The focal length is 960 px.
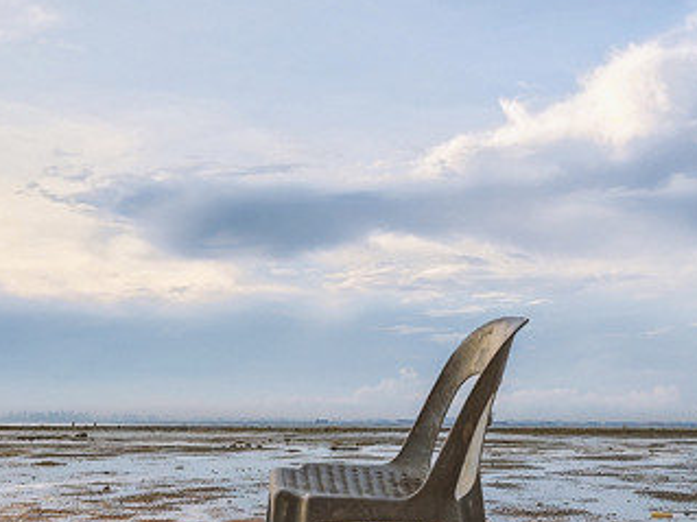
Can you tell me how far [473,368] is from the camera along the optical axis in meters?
4.25

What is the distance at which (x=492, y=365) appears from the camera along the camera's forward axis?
12.0ft

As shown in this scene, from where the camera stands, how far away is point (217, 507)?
39.9 ft

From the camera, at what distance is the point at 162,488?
15484 millimetres

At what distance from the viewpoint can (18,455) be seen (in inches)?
1056

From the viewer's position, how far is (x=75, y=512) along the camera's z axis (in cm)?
1170

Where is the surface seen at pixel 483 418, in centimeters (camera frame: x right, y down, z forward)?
(52, 61, 370)

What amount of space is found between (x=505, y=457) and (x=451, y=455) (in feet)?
81.9

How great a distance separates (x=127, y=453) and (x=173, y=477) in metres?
11.9

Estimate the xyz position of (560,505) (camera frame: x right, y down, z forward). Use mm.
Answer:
(2844, 3332, 12972)

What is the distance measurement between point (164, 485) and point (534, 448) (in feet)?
71.2

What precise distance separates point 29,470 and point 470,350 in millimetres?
17687

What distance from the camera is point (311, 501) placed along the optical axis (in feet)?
11.8

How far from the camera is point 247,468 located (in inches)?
818

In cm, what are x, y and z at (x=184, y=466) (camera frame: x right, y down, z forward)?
(-379, 477, 2165)

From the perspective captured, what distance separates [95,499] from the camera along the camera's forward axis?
1345 cm
